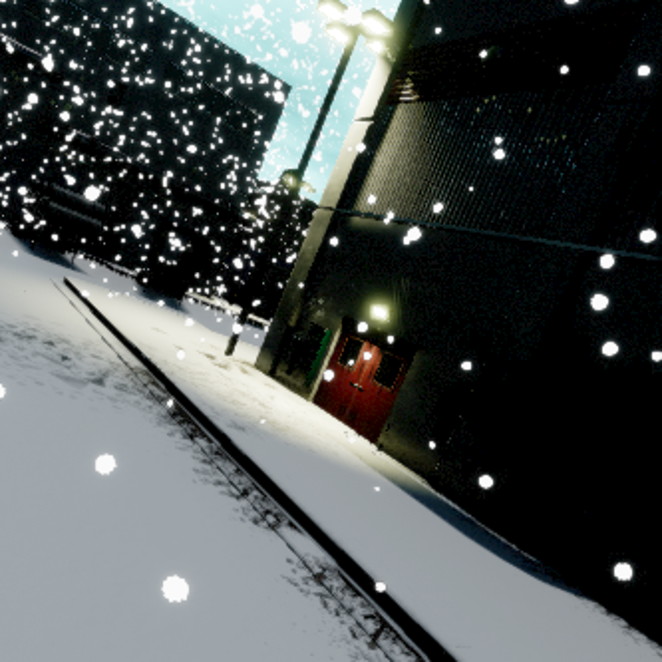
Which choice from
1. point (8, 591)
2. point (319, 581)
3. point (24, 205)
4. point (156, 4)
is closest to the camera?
point (8, 591)

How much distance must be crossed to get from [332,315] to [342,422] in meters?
3.00

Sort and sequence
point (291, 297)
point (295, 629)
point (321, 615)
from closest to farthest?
point (295, 629) → point (321, 615) → point (291, 297)

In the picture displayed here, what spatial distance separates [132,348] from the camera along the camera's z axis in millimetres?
13934

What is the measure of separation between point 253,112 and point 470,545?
36789 mm

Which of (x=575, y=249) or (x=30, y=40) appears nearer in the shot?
(x=575, y=249)

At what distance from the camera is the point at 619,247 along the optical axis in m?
10.9

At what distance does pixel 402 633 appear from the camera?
226 inches

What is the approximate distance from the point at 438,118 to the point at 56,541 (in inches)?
535

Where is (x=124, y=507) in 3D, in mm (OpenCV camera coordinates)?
(-2060, 1770, 6053)

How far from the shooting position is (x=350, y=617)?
5.77 metres

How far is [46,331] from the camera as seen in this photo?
12.9 meters

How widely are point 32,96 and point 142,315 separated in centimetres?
1026

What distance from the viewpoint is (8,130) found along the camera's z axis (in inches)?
1410

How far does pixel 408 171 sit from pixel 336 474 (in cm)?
876

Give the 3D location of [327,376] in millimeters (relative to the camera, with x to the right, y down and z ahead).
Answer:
(-76, 724, 9581)

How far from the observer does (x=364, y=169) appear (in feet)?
57.6

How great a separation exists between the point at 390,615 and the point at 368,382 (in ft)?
29.6

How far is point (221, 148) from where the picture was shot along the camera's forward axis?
42.5 metres

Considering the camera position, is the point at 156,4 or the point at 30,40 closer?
the point at 30,40

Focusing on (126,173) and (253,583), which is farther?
(126,173)

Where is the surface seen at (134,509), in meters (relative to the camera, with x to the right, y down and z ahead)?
(-1.97, 1.80, 6.09)

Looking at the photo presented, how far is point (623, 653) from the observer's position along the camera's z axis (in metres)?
7.20
